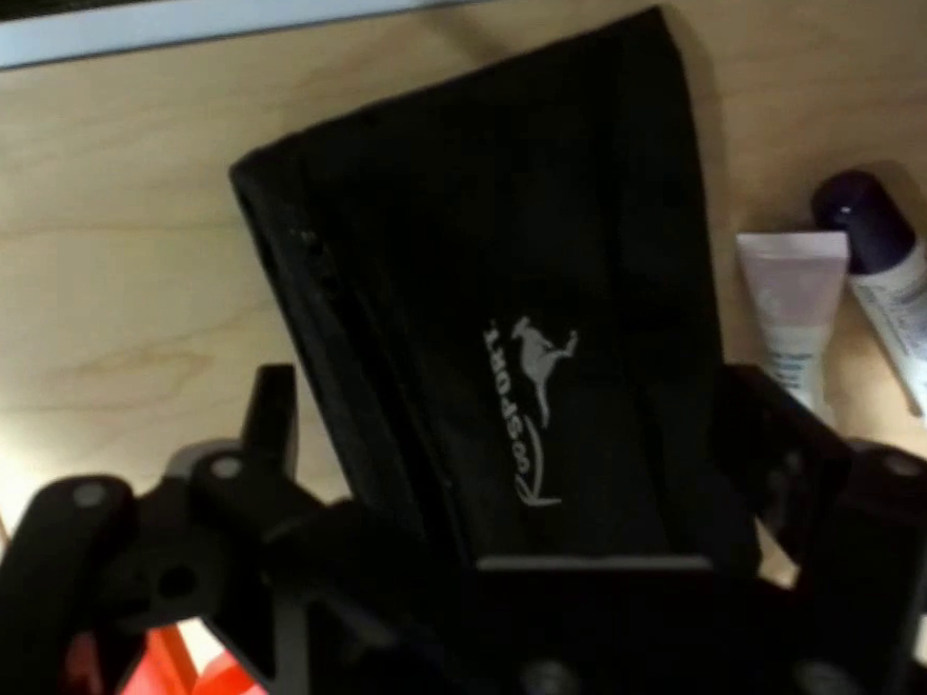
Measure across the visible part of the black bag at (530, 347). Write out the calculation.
Actual size ≈ 10.1 cm
Endpoints: (324, 418), (713, 286)
Size in the image = √((713 − 324)² + (418 − 286)²) = 411 px
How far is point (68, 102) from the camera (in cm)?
16.9
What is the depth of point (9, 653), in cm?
8.1
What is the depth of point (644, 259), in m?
0.185
